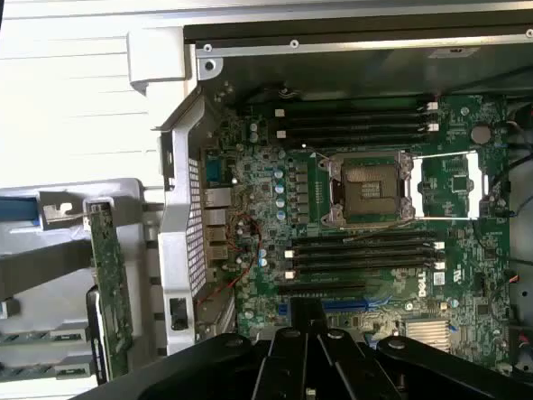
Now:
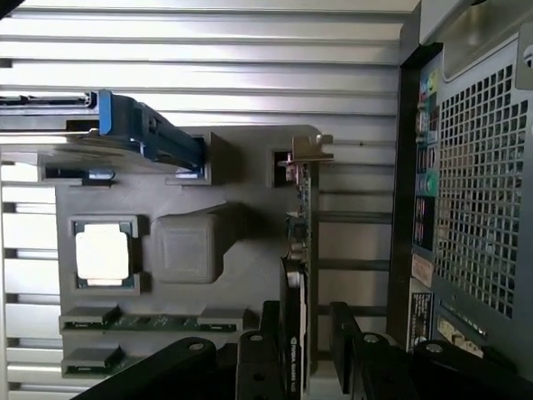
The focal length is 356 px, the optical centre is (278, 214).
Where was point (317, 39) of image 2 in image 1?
[130, 111]
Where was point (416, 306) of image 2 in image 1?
hidden
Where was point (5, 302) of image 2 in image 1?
out of view
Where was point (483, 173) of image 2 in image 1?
hidden
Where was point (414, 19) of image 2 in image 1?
hidden
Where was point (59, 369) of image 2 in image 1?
out of view
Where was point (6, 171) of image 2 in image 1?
out of view
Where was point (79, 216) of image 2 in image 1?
out of view
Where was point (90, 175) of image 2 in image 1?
out of view
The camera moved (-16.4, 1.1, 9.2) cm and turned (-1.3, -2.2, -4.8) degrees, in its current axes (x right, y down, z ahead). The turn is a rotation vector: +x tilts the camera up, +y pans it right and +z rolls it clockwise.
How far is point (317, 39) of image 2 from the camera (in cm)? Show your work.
Match in image 1: (130, 111)
Lens distortion: small
Without the rotation = (130, 111) rotated by (1.3, 2.2, 4.8) degrees = (154, 92)
Parallax in x = 154 - 317 = -163 px
Pixels from centre = 154 - 278 = -124 px
Depth = (focal length * move right - pixels from centre * move ahead) / parallax = (356 * (-16.4) - (-124) * 9.2) / (-163) = (-5838.4 - (-1140.8)) / (-163) = -4697.6 / (-163) = 28.8 cm
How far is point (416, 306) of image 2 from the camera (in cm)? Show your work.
Match in image 1: hidden, so can't triangulate
Depth by eye ~ 27.8 cm
